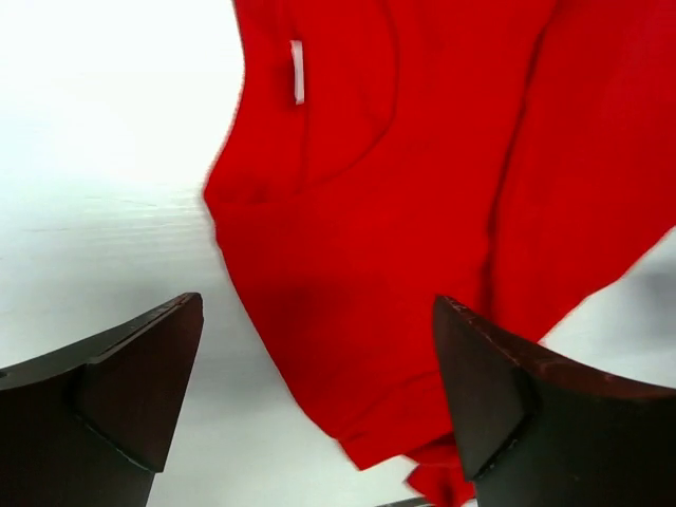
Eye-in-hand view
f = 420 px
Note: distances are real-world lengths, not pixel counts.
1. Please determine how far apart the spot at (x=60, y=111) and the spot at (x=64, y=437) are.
Approximately 18.6 cm.
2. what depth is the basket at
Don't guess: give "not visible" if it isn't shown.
not visible
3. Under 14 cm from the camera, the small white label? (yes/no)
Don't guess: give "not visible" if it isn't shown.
No.
